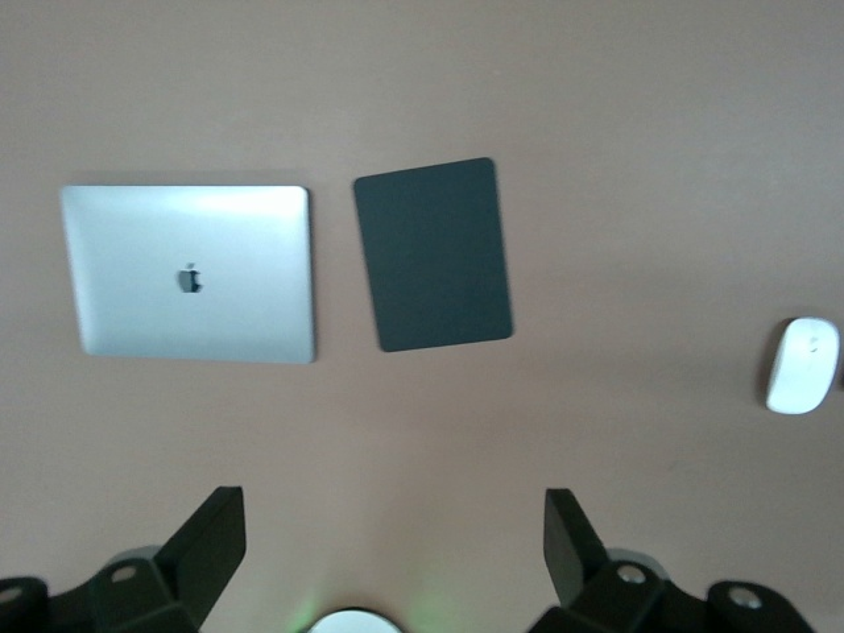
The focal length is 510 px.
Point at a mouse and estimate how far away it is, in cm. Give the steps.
Pixel: (802, 364)
Edge pixels: (784, 415), (822, 318)
Size in the image = √((822 − 784)² + (415 − 318)²) = 104 px
Real size ≈ 11.7 cm
Depth = focal length × real size ÷ size in the image = 510 × 11.7 ÷ 104 = 57.4 cm
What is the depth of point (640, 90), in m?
0.539
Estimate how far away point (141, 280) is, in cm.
62.6
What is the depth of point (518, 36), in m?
0.538
